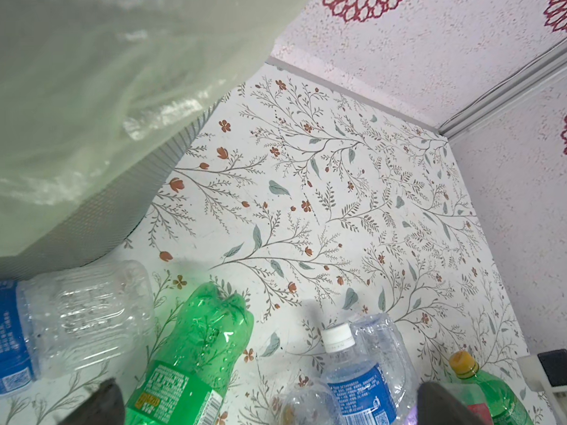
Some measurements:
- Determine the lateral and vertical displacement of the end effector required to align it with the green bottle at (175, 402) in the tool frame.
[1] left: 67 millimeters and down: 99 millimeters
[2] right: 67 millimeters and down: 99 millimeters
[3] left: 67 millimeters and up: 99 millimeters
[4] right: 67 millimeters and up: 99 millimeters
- 1
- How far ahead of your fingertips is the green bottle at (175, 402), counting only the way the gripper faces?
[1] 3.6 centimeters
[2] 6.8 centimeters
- 2
